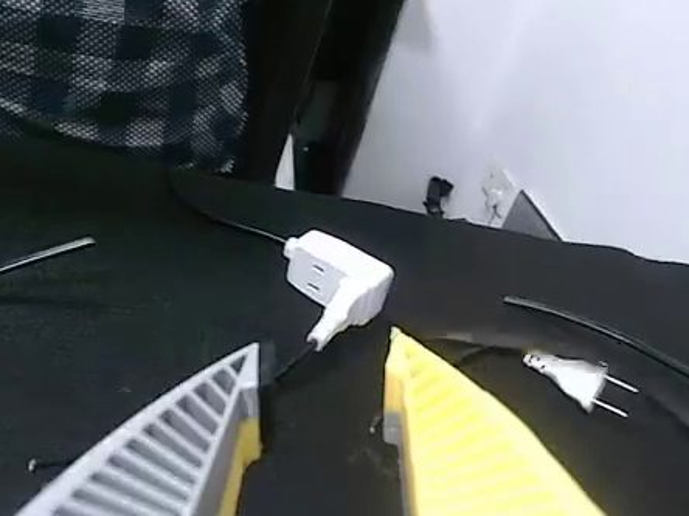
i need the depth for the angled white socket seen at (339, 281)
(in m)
around 0.334 m

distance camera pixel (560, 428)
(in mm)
around 322 mm

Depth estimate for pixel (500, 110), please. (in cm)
around 161.1 cm

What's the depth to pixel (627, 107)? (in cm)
around 121.0 cm

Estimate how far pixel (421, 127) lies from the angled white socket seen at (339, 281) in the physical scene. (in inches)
around 56.0 in

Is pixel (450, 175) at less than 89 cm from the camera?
nope

